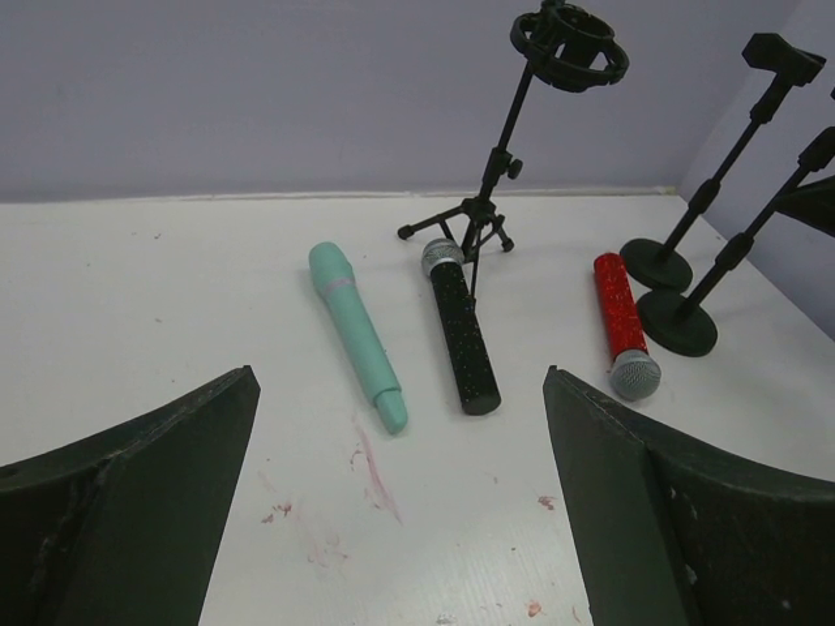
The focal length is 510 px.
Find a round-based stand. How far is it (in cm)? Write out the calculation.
Location: (692, 335)
Endpoints: (640, 300), (712, 346)
Span in the image = √((712 - 640)² + (346 - 300)²) = 85 px
Physical span ≈ 10.6 cm
Distance from the camera = focal length · physical span / span in the image = 510 · 10.6 / 85 = 63.6 cm
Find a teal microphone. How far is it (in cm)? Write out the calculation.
Location: (332, 273)
Endpoints: (345, 344), (374, 330)
Span in the image = √((374 - 345)² + (344 - 330)²) = 32 px
Physical span ≈ 3.2 cm
Distance from the camera = focal length · physical span / span in the image = 510 · 3.2 / 32 = 51.0 cm
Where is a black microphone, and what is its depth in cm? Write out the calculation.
Location: (441, 261)
Endpoints: (444, 331), (477, 322)
Span in the image = √((477 - 444)² + (331 - 322)²) = 34 px
Physical span ≈ 3.6 cm
Distance from the camera = focal length · physical span / span in the image = 510 · 3.6 / 34 = 54.0 cm
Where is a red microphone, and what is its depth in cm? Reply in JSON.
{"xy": [636, 372], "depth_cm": 54.0}
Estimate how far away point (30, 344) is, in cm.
45.8
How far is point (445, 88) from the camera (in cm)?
67.1
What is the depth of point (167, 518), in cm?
9.9
